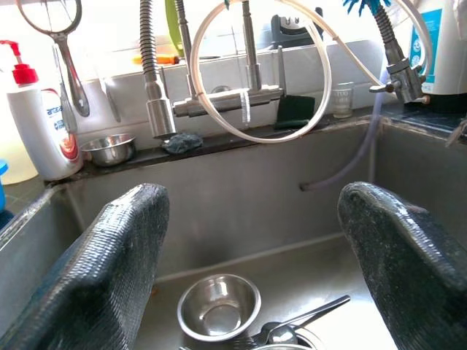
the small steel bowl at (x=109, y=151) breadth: 6.4 centimetres
